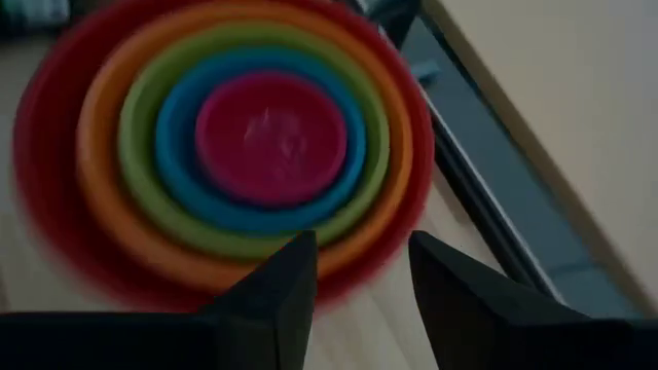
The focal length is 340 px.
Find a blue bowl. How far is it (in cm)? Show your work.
Pixel: (176, 134)
Edge pixels: (155, 140), (365, 140)
Size in pixels = 365 - 155 = 210 px
True size ≈ 15.2 cm
Distance from the camera = focal length · true size / size in pixels = 340 · 15.2 / 210 = 24.6 cm
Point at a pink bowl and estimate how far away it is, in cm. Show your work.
Pixel: (269, 139)
Edge pixels: (195, 138), (345, 138)
Size in pixels = 345 - 195 = 150 px
True size ≈ 11.2 cm
Distance from the camera = focal length · true size / size in pixels = 340 · 11.2 / 150 = 25.4 cm
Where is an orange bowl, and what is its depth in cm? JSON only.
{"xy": [98, 144], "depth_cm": 21.0}
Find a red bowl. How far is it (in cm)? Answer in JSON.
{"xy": [43, 144], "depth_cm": 19.6}
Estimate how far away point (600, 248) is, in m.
0.339
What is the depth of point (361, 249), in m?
0.211
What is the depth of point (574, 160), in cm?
35.8
